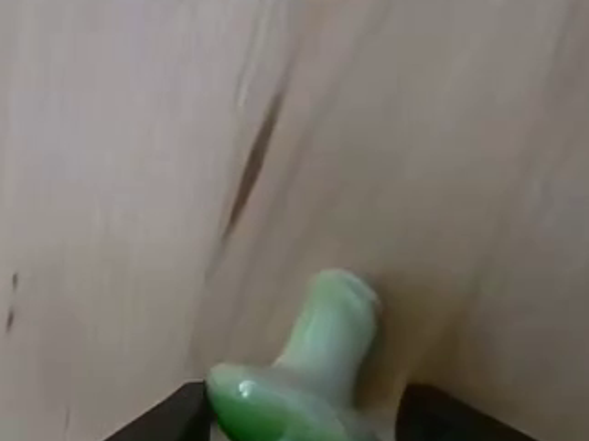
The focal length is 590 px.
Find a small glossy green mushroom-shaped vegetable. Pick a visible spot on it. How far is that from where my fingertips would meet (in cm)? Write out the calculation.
Where the fingertips would meet: pixel (293, 413), depth ≈ 11.0 cm
Small glossy green mushroom-shaped vegetable: pixel (282, 403), depth ≈ 8.7 cm
Ahead = object depth - fingertip depth = 8.7 - 11.0 = -2.3 cm
Right of the fingertips ≈ -0.4 cm
Down from the fingertips ≈ -0.5 cm
Total distance = √(ahead² + right² + down²) = √((-2.3)² + (-0.4)² + (-0.5)²) = 2.4 cm
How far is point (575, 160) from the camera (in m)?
0.094
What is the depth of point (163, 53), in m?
0.095
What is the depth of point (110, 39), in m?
0.095
